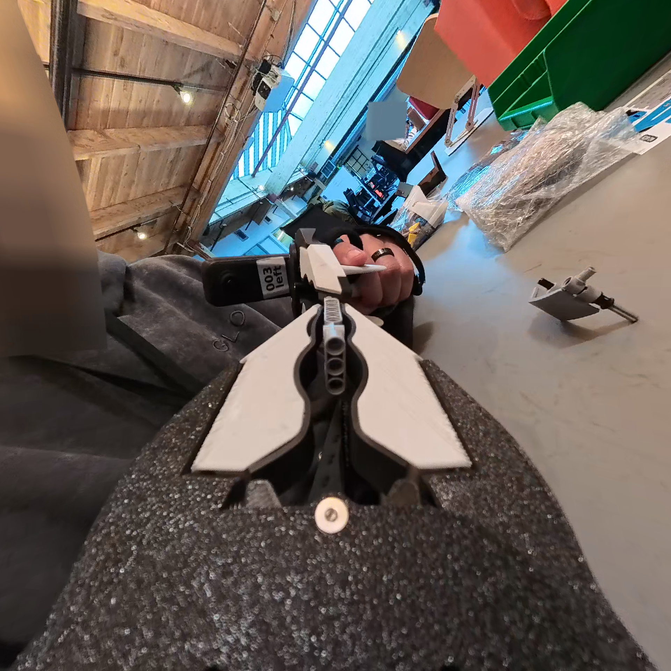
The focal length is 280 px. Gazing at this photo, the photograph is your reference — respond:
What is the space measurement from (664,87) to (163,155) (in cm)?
536.7

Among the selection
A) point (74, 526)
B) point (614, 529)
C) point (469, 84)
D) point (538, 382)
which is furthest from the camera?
point (469, 84)

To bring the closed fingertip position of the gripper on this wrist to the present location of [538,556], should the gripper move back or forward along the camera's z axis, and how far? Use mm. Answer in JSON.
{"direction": "back", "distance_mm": 103}

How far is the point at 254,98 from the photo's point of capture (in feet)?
13.307

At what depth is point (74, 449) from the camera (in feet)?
0.832

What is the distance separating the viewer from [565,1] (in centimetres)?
42.4

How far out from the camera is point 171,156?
14.114 feet

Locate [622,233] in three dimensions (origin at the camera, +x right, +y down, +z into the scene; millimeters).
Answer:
(204, -72, 200)

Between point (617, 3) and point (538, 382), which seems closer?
point (538, 382)

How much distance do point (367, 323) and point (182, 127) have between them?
18.235ft

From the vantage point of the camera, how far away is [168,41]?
2.831 m

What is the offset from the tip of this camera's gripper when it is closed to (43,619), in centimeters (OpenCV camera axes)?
(-19.4, 20.5, 3.6)

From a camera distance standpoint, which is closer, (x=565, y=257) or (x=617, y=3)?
(x=565, y=257)

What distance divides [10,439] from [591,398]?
419mm

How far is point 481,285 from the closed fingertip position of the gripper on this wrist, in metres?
0.212

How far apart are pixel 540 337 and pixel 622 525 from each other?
117mm

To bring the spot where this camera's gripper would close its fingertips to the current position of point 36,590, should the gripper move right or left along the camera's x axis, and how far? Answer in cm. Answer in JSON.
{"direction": "left", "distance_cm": 20.2}

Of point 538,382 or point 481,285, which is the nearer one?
point 538,382

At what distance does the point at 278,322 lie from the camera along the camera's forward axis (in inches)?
16.68

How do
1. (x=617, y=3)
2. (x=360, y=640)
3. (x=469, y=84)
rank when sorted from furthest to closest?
(x=469, y=84) → (x=617, y=3) → (x=360, y=640)

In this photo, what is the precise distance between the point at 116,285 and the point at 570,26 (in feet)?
1.954

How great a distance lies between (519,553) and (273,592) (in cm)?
4.2

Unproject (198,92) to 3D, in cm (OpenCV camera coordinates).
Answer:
(-190.5, -339.0, 392.0)

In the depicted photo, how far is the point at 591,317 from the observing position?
0.577ft

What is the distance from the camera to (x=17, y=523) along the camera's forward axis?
20.1 centimetres

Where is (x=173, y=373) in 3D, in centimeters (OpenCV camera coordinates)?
(-18.0, 4.2, 31.3)

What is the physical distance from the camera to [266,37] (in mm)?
3866
